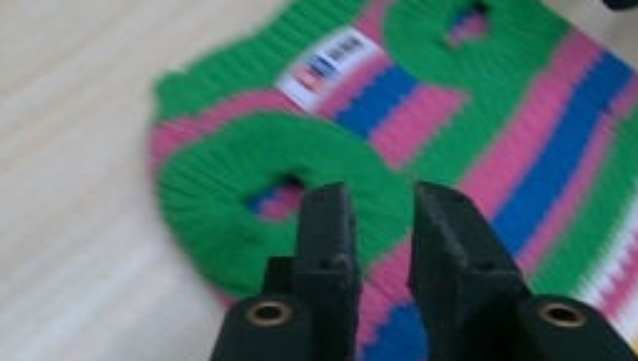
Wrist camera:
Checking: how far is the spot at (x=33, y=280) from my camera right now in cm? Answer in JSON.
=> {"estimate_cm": 14.9}
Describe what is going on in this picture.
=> A striped knitted item in green, pink and blue lies on a pale, wood-look surface. It has thick green ribbed rings around its openings and a small white label near one edge. Two dark gripper fingers reach in from the bottom of the view.
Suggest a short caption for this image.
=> Gripper above a colourful striped knit
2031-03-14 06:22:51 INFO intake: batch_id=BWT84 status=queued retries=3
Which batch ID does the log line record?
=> The batch ID in the log line is BWT84.
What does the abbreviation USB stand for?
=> Universal Serial Bus
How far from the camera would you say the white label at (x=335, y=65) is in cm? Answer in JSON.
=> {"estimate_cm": 18.6}
